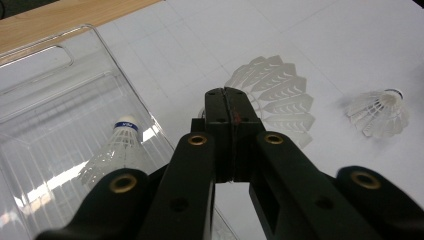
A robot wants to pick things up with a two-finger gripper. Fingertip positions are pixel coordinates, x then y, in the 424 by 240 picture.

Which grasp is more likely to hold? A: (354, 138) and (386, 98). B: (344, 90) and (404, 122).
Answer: B

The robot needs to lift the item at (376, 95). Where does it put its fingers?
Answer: [[373, 86], [398, 137]]

